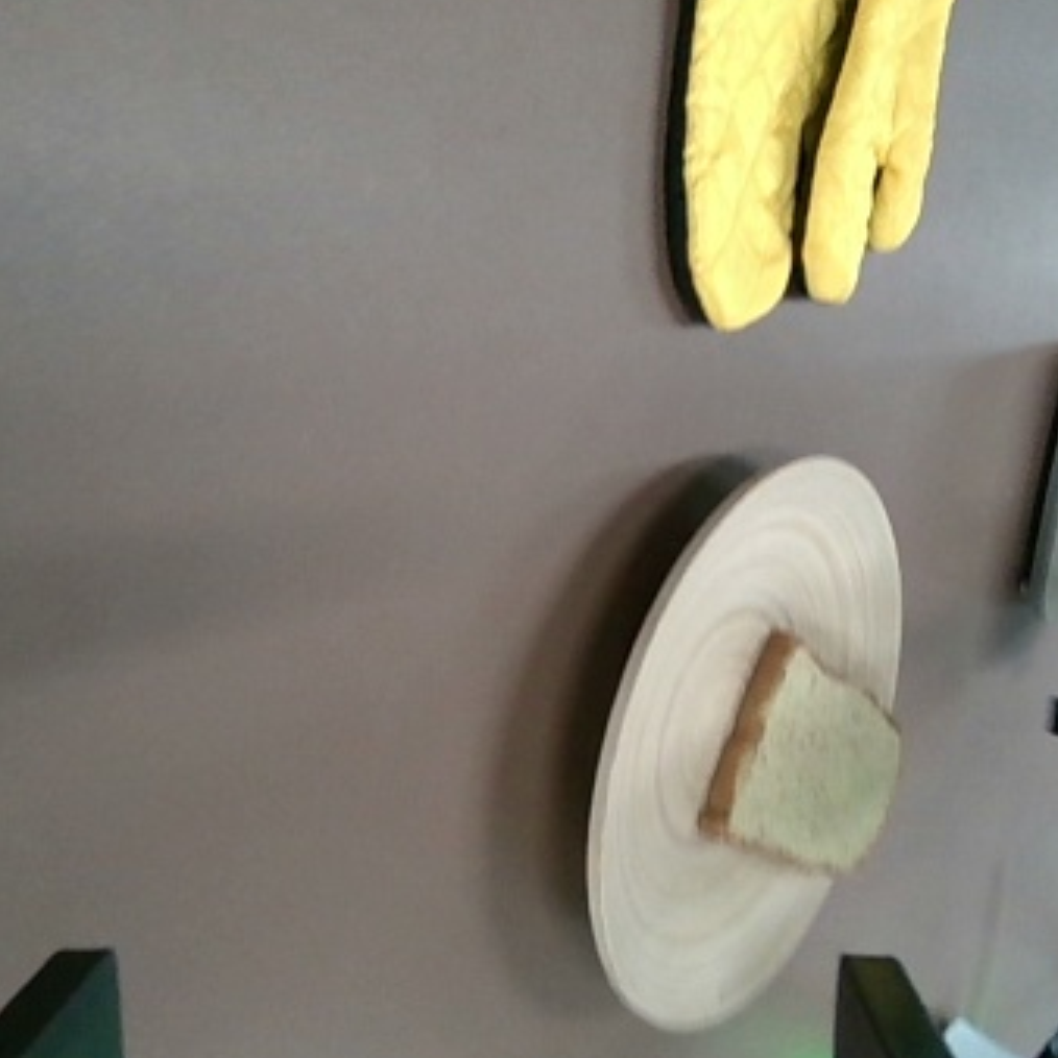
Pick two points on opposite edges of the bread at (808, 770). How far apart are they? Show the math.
True size: about 10.5 cm
Endpoints: (775, 859), (841, 683)
Size in pixels = sqrt((841 - 775)^2 + (859 - 683)^2) = 188 px
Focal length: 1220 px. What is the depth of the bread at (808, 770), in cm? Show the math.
Distance = focal length * true size / size in pixels = 1220 * 10.5 / 188 = 68.1 cm
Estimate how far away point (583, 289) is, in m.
0.500
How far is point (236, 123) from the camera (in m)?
0.357
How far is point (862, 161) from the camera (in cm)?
59.8
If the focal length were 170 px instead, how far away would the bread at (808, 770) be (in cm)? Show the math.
Distance = focal length * true size / size in pixels = 170 * 10.5 / 188 = 9.5 cm
